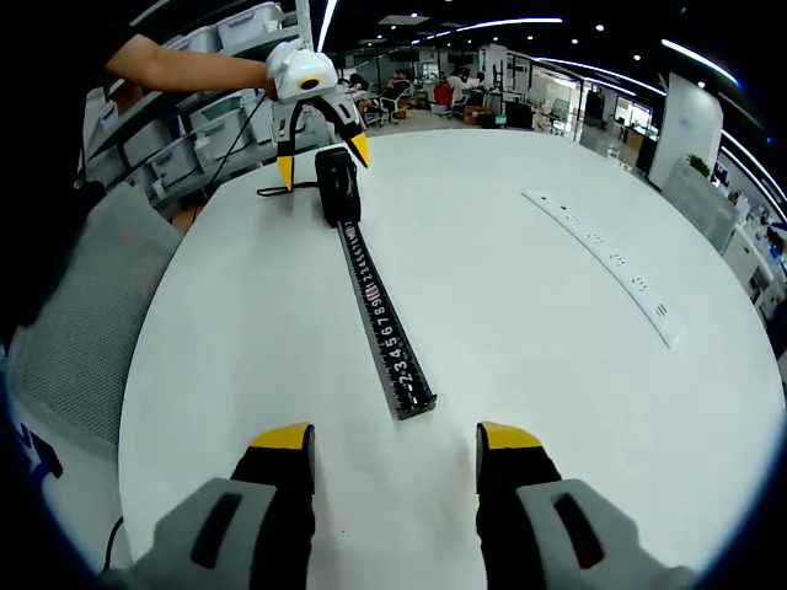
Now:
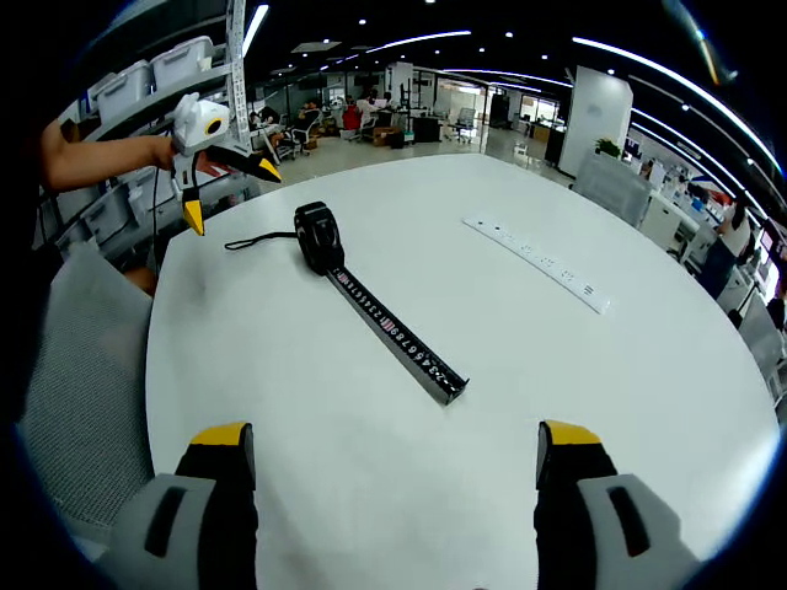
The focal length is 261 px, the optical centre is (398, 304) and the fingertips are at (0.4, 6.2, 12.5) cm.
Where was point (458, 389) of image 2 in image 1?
[422, 404]
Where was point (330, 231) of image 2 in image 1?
[342, 178]
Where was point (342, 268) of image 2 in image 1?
[355, 222]
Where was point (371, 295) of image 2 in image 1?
[368, 255]
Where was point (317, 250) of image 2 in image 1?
[331, 198]
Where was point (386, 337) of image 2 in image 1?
[364, 307]
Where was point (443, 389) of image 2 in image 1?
[399, 398]
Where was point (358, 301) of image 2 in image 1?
[354, 260]
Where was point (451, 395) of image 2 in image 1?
[410, 409]
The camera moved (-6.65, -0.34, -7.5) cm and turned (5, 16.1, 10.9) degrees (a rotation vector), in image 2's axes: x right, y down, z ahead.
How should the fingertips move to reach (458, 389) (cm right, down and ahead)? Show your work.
In image 1: (422, 404)
Lens distortion: small
Without the rotation = (422, 404) rotated by (-5, -16.1, -10.9) degrees = (370, 432)
Parallax in x = 370 - 458 = -88 px
Pixels from centre = 370 - 398 = -28 px
Depth = (focal length · move right - pixels from centre · move ahead) / parallax = (261 · (-6.65) - (-28) · (-7.5)) / (-88) = (-1735.65 - 210) / (-88) = -1945.65 / (-88) = 22.1 cm
Right of the camera ≈ 5.4 cm
Down from the camera ≈ 7.7 cm
From the fingertips = (right, down, depth) - fingertips = (5.4, 7.7, 22.1) - (0.4, 6.2, 12.5) = (5.0, 1.5, 9.6) cm
Between the fingers? no
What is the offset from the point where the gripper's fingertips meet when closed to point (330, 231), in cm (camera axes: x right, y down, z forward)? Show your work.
In image 1: (342, 178)
Lens distortion: small
Without the rotation = (342, 178) rotated by (-5, -16.1, -10.9) degrees = (238, 213)
Parallax in x = 238 - 330 = -92 px
Pixels from centre = 238 - 398 = -160 px
Depth = (focal length · move right - pixels from centre · move ahead) / parallax = (261 · (-6.65) - (-160) · (-7.5)) / (-92) = (-1735.65 - 1200) / (-92) = -2935.65 / (-92) = 31.9 cm
Right of the camera ≈ -8.8 cm
Down from the camera ≈ -9.4 cm
From the fingertips = (right, down, depth) - fingertips = (-8.8, -9.4, 31.9) - (0.4, 6.2, 12.5) = (-9.2, -15.6, 19.4) cm
Between the fingers? no
